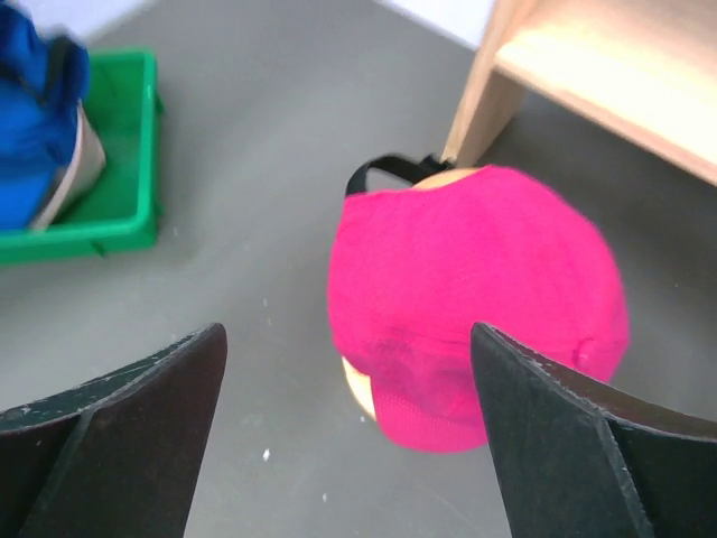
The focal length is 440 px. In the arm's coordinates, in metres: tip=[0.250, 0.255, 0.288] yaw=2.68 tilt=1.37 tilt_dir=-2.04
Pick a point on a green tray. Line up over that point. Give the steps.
Green tray: pixel (98, 229)
Where the gripper would land: (333, 443)
Offset right in the image ~ -0.224 m
Offset up in the image ~ 0.174 m
Image right, in the arm's axes = (cos(yaw), sin(yaw)) = (cos(2.68), sin(2.68)) = (-0.895, 0.445)
Image up, in the arm's axes = (-sin(yaw), cos(yaw)) = (-0.445, -0.895)
Move = offset right * image right + offset up * image up = -0.224 * (-0.895, 0.445) + 0.174 * (-0.445, -0.895) = (0.123, -0.255) m
Target = tip + move = (0.250, 0.255) + (0.123, -0.255) = (0.373, 0.000) m
Length of the move = sqrt(0.123**2 + (-0.255)**2) = 0.283 m
Already lined up (within 0.02 m)? 0.283 >= 0.02, so no
